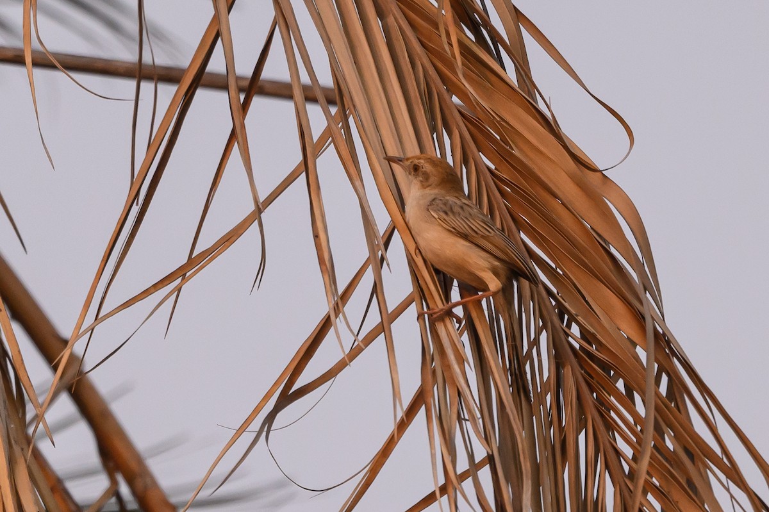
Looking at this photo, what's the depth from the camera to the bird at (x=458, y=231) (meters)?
about 0.45 m

